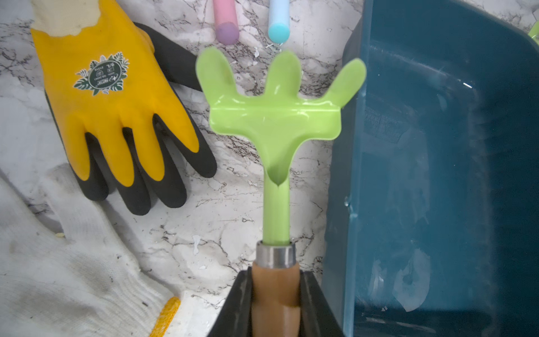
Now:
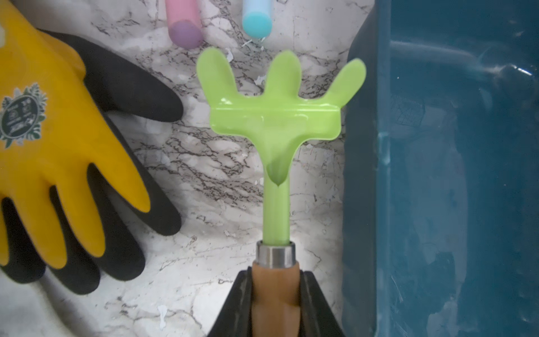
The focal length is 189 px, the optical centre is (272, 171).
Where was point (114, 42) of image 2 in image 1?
[171, 34]
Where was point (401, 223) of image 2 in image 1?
[383, 187]
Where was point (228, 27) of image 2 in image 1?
[256, 33]
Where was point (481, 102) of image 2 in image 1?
[439, 104]
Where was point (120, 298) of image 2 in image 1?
[162, 226]
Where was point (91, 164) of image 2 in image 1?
[155, 114]
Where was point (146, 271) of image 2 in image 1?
[186, 206]
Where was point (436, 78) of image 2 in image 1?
[407, 84]
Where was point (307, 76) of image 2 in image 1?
[313, 73]
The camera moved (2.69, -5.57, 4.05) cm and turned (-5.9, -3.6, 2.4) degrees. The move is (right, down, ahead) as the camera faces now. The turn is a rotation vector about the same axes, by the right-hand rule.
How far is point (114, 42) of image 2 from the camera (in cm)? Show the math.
Same point in image 1: (171, 34)
Lens distortion: small, but non-square pixels can throw off triangulation
Depth: about 15.4 cm
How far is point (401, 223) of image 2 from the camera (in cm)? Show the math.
Same point in image 1: (383, 187)
Lens distortion: small
With the camera's turn undone = (383, 187) rotated by (5.9, 3.6, -2.4) degrees = (400, 163)
Disparity in y = 163 - 223 = -60 px
Pixels from centre = 163 - 171 = -8 px
Depth = (focal length * move down - pixels from centre * move ahead) / disparity = (189 * (-5.57) - (-8) * 4.05) / (-60) = (-1052.73 - (-32.4)) / (-60) = -1020.33 / (-60) = 17.0 cm
